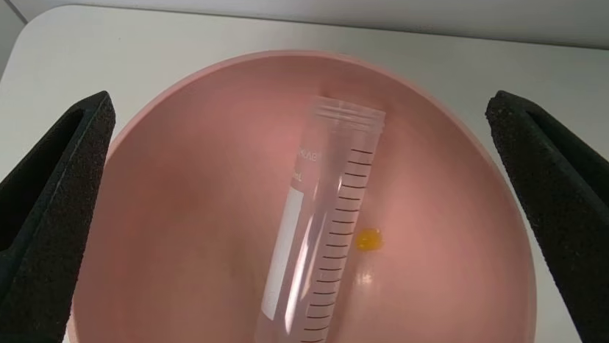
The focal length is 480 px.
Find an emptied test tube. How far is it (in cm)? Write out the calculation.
Pixel: (321, 236)
Endpoints: (279, 229), (350, 247)
Size in pixels = √((350 − 279)² + (247 − 229)²) = 73 px
Physical size ≈ 2.9 cm
Distance from the camera = focal length × physical size ÷ size in pixels = 480 × 2.9 ÷ 73 = 19.1 cm
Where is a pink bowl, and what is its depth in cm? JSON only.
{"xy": [151, 272], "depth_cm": 19.0}
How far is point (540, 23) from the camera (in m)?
0.252
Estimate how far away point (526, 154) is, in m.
0.102
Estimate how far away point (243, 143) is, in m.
0.213
